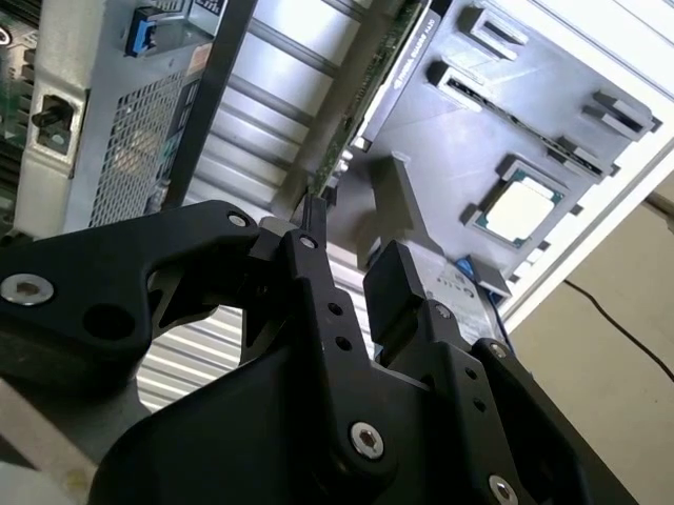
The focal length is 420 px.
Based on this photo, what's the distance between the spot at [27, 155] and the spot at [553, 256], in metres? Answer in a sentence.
The actual distance between the spot at [27, 155] and the spot at [553, 256] is close to 0.378 m.
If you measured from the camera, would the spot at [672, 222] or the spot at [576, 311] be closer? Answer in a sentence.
Between the spot at [672, 222] and the spot at [576, 311], the lens is nearest to the spot at [672, 222].
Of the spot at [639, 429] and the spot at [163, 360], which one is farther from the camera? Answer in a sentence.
Given the spot at [163, 360] and the spot at [639, 429], the farther one from the lens is the spot at [639, 429].
